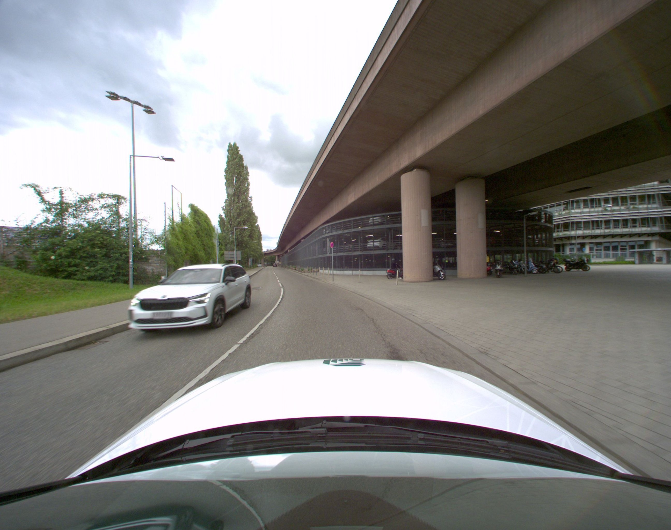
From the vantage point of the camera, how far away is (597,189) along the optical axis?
2301 cm

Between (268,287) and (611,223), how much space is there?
215 feet

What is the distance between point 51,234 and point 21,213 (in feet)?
5.12

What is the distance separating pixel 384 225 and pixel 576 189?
17953mm

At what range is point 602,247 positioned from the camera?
5076 cm

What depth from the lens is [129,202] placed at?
14976 mm

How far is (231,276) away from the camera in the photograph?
785 centimetres

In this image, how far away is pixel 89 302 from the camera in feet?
32.1

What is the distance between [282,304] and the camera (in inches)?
374

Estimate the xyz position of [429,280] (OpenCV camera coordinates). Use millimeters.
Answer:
(6026, 1117, 16898)

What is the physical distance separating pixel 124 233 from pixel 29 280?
216 inches

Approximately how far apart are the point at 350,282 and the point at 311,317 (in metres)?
11.1

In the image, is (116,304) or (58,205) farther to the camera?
(58,205)

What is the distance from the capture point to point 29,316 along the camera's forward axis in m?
7.08

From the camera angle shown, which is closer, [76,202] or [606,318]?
[606,318]

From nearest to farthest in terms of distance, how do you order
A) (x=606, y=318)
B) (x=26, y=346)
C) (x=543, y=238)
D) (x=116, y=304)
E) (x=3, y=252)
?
(x=26, y=346) < (x=606, y=318) < (x=116, y=304) < (x=3, y=252) < (x=543, y=238)

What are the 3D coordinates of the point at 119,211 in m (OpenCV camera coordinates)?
(-14.72, -3.40, 16.74)

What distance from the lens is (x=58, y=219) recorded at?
14790mm

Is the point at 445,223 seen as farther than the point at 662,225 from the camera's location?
No

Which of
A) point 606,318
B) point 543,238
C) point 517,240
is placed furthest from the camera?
point 543,238

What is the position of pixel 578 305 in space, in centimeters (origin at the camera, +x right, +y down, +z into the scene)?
(639, 110, 672)

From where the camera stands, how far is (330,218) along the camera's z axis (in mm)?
35726

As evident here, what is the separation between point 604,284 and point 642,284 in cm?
120
